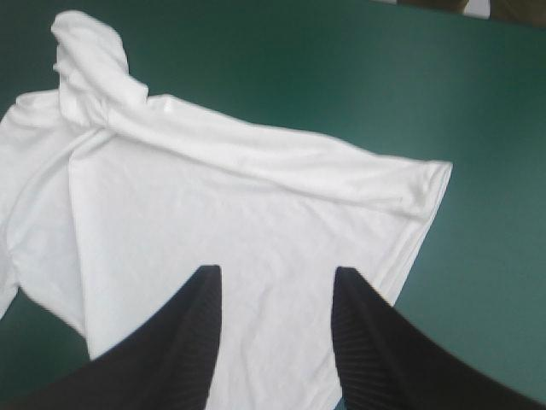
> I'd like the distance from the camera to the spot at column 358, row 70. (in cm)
52.2 centimetres.
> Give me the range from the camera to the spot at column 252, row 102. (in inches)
20.8 inches.
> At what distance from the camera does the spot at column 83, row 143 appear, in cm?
54.0 centimetres.
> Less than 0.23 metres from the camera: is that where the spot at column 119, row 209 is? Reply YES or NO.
NO.
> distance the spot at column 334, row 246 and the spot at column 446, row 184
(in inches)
5.3 inches.
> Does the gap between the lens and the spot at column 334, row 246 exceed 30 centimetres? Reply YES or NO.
YES.
